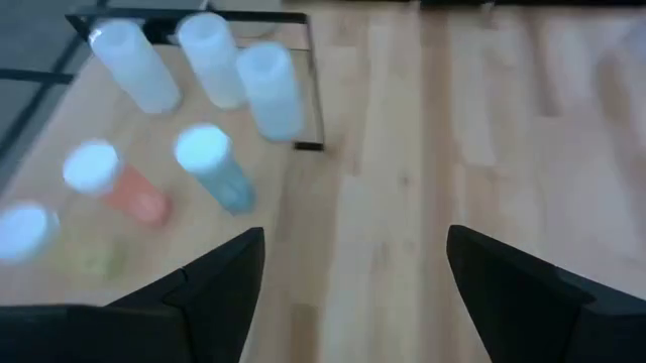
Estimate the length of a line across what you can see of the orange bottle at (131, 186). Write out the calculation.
True size ~ 6.3 cm
Edges: (70, 155), (169, 205)
Size in the image = sqrt((169 - 70)**2 + (205 - 155)**2) = 111 px
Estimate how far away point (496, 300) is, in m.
0.08
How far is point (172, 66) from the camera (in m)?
0.28
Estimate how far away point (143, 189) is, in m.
0.19
